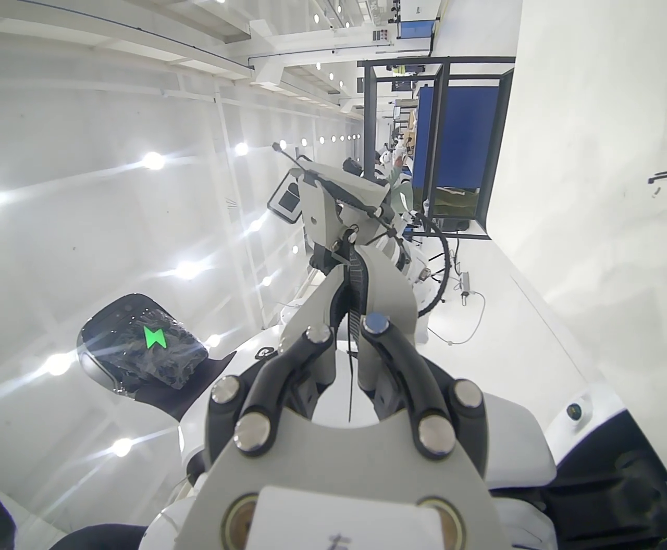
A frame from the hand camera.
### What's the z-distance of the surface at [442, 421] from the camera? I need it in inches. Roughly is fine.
2 in

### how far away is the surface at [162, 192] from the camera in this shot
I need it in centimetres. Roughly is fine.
363 cm

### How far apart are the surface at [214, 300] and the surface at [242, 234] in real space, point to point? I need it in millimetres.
1382 mm

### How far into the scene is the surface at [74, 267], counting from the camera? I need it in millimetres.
2766 mm

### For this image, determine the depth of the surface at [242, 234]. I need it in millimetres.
4907 mm

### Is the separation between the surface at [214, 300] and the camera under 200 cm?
no

